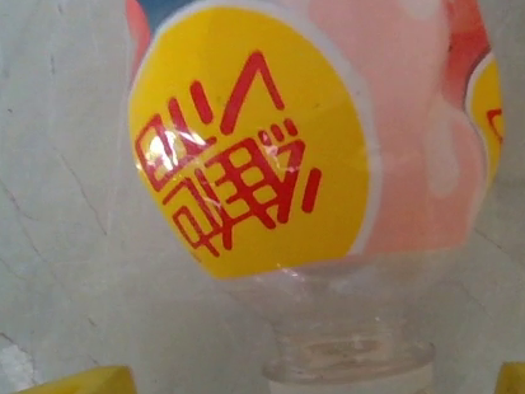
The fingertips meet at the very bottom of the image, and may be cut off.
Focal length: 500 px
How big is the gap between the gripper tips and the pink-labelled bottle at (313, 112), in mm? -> 54 mm.
